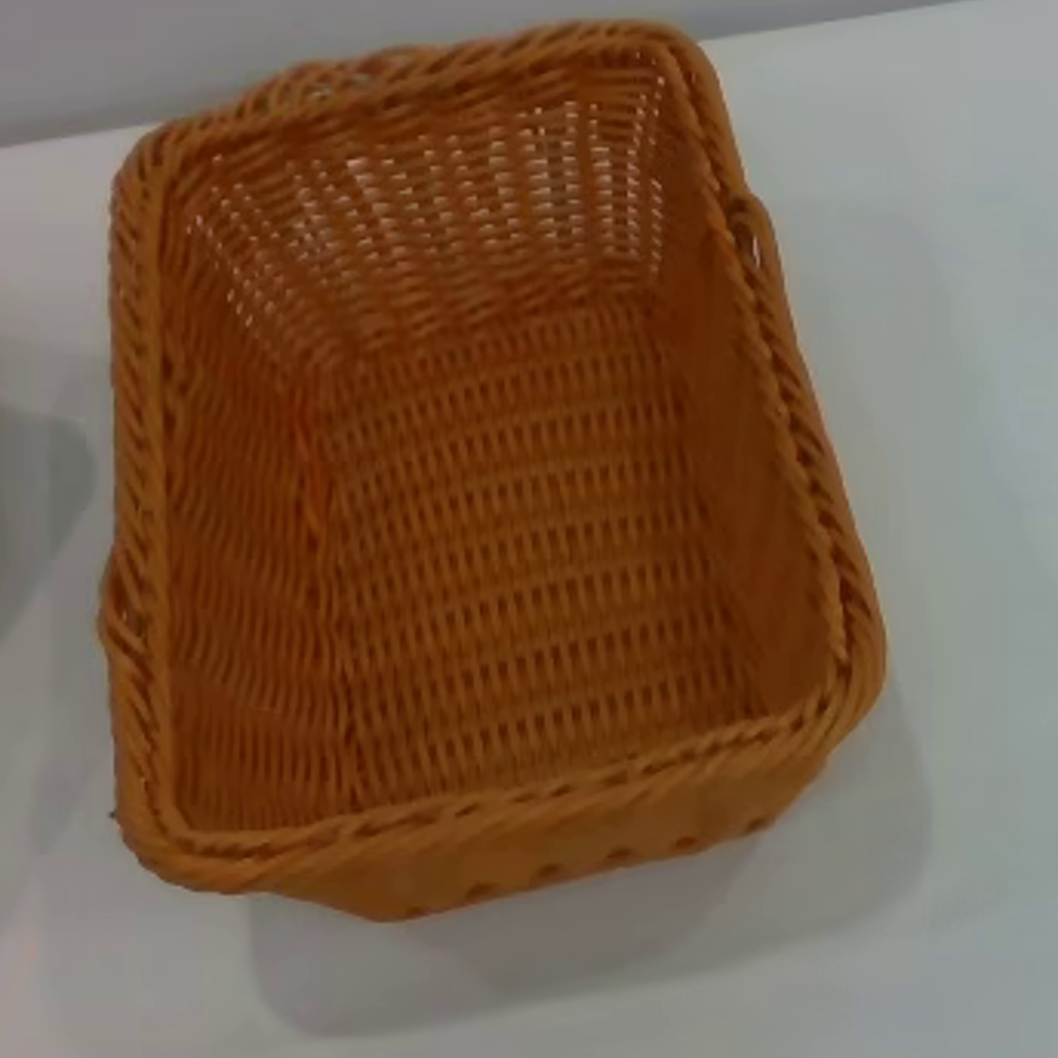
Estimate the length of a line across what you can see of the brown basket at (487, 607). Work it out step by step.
True size ≈ 19.7 cm
Edge pixels: (115, 548), (807, 385)
Apparent size = sqrt((807 - 115)^2 + (548 - 385)^2) = 711 px
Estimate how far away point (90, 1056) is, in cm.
52.6
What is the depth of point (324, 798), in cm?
55.1
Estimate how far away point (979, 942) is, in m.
0.521
